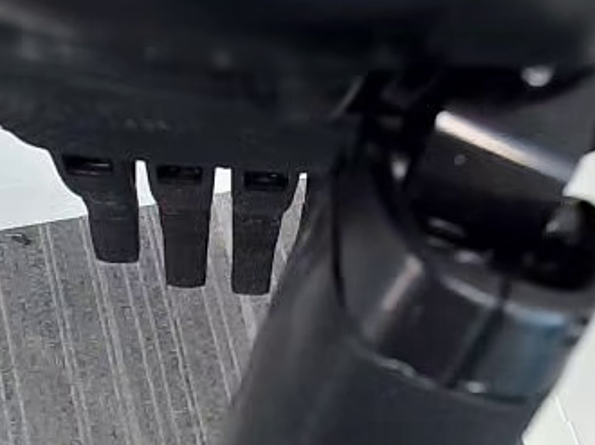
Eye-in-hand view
Estimate depth: the point at (x=361, y=399).
=> 5 cm.
camera to the point at (x=215, y=399) distance pls
=> 58 cm.
I'd like to know the distance between the point at (x=208, y=391) and the point at (x=361, y=399).
=> 57 cm.
Work out how far the point at (x=226, y=321) is from the camera's viewpoint.
=> 61 cm.
